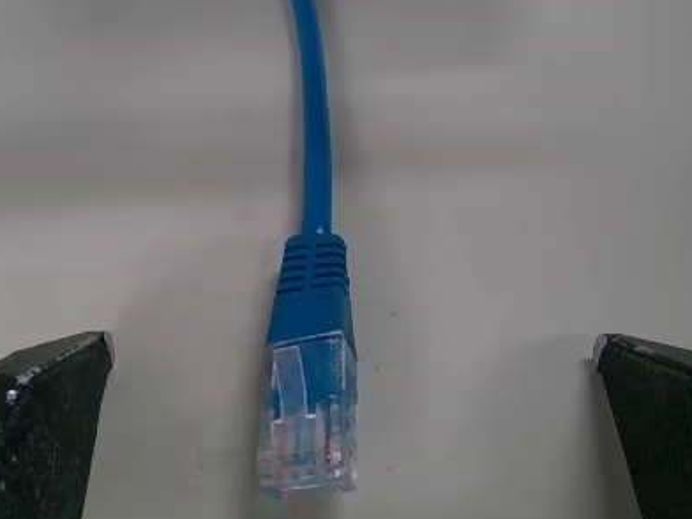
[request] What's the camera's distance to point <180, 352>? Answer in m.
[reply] It's about 0.103 meters away.
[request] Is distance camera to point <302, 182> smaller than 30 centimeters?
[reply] Yep
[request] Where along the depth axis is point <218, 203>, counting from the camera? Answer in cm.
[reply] I'd estimate 11.4 centimeters.
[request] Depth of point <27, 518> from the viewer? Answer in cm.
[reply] It's 6.7 centimeters away.
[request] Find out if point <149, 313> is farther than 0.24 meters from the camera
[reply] Nope
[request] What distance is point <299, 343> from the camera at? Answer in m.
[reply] The camera is 0.089 meters from point <299, 343>.
